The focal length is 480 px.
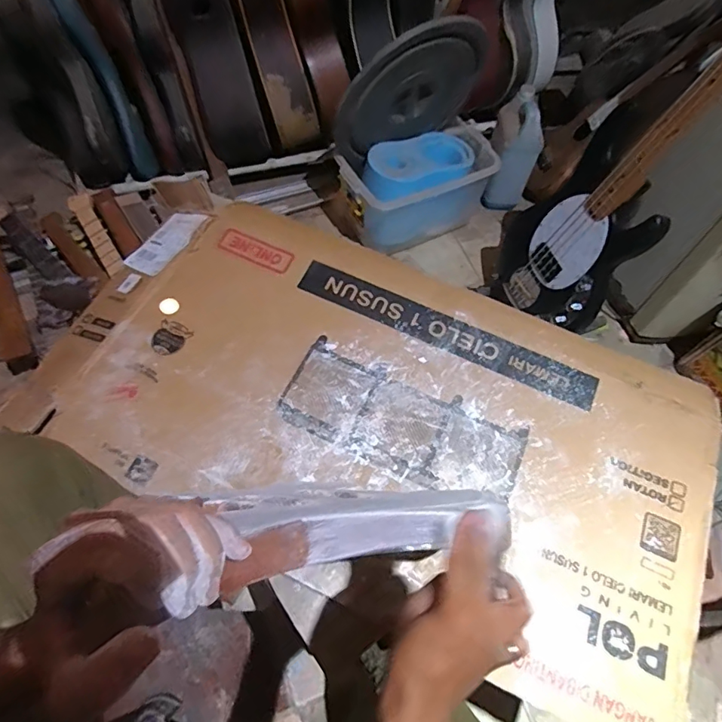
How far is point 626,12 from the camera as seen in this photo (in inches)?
68.23

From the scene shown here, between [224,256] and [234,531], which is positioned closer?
[234,531]

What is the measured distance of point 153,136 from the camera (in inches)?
52.60

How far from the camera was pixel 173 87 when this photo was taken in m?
1.238

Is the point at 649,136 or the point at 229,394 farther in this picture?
the point at 649,136

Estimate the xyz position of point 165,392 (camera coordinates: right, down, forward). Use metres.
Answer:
(-0.291, 0.047, 0.717)

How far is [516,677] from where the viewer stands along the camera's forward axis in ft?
1.871

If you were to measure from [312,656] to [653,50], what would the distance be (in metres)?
1.759

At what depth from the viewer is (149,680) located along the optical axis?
2.937 ft

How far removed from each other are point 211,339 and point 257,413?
0.494ft

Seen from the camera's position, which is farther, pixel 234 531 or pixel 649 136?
pixel 649 136

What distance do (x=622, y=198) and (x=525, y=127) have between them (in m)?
0.449

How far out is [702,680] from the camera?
3.095ft

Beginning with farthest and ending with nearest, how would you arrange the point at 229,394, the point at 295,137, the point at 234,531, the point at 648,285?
the point at 295,137 > the point at 648,285 > the point at 229,394 > the point at 234,531

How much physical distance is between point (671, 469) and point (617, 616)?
0.227 metres

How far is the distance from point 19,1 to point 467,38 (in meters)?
0.975

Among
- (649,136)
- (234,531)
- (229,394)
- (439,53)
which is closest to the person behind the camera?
(234,531)

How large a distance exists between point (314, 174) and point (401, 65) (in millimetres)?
535

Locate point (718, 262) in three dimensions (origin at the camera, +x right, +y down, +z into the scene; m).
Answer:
(0.799, -0.219, 1.066)

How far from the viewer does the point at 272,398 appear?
0.727 m

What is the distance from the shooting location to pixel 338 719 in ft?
2.887

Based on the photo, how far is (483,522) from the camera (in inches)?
16.37

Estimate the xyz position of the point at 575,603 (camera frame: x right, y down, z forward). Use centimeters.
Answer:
(27.7, 31.4, 61.4)
